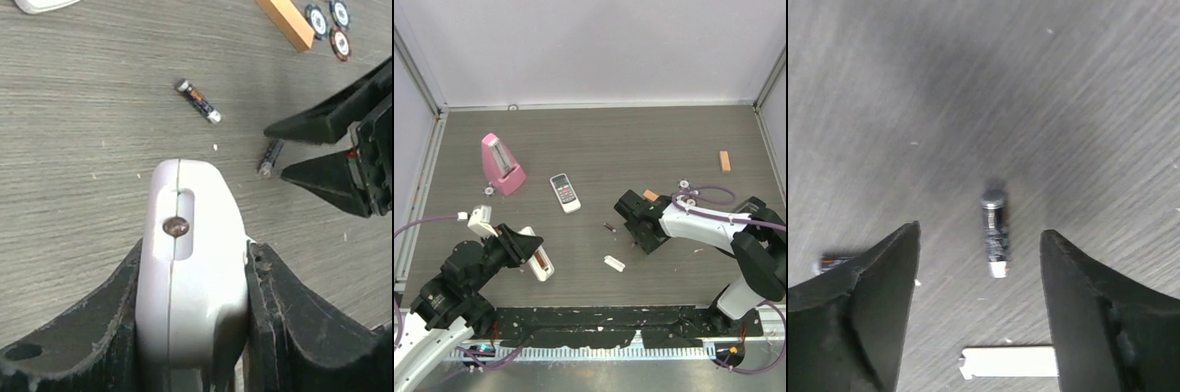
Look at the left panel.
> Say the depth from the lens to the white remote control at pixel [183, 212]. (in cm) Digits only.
10.4
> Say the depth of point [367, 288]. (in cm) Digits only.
52.4
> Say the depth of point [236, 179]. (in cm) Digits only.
41.4
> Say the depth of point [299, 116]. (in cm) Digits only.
40.3
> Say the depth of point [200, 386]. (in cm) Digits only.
9.3
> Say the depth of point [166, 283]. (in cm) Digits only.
9.2
